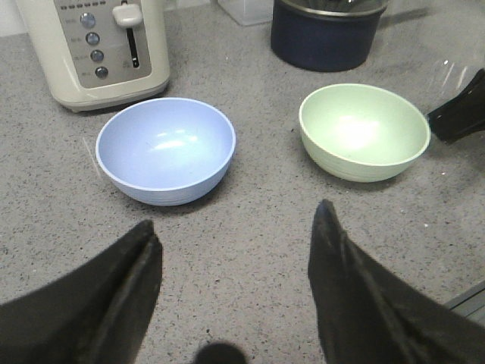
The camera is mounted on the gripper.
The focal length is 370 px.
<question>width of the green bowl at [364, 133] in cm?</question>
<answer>13.2</answer>
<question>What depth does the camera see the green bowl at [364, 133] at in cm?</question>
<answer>45.4</answer>
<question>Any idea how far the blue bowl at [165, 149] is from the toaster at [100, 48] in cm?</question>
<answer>12.9</answer>
